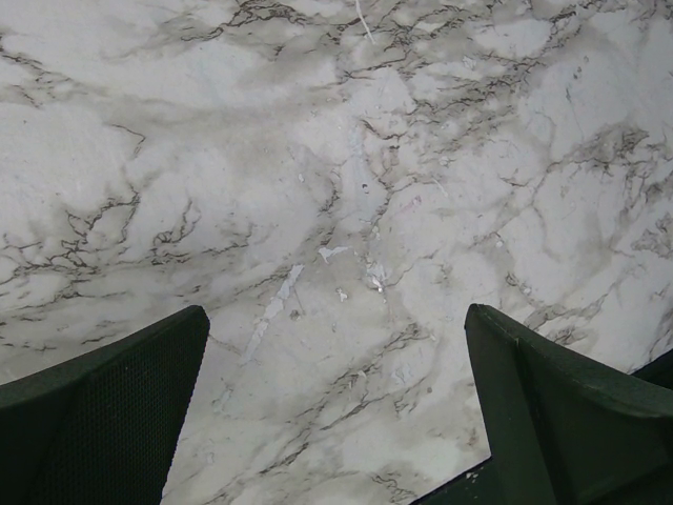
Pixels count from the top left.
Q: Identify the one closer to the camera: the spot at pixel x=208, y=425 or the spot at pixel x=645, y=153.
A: spot at pixel x=208, y=425
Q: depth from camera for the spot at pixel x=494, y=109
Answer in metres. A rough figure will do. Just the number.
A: 0.31
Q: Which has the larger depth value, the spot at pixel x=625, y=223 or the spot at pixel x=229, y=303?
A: spot at pixel x=625, y=223
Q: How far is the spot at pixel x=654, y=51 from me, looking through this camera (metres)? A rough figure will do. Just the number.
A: 0.38
